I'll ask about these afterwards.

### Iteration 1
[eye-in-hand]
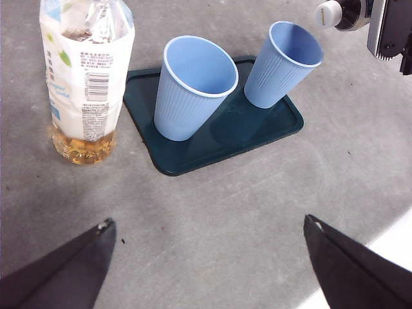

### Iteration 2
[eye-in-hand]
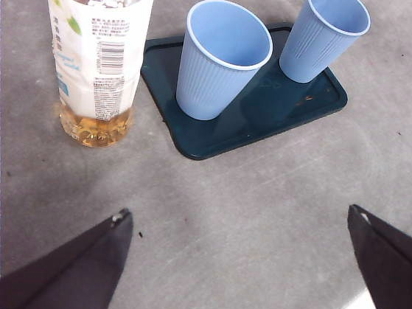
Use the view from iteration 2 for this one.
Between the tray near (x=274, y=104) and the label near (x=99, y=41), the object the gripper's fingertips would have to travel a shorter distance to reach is the label.
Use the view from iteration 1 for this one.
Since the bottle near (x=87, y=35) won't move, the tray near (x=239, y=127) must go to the left in the image to meet it.
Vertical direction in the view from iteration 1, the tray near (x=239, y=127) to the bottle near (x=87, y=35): up.
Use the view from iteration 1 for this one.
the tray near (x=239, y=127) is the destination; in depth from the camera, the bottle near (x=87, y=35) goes farther
